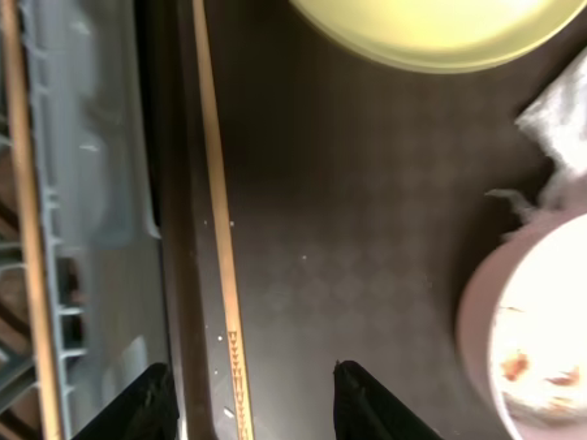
the brown serving tray seen at (x=352, y=261) side relative to gripper (left/right) - right
jaw tips to the brown serving tray seen at (x=352, y=261) forward along the gripper's pointing direction - 0.11 meters
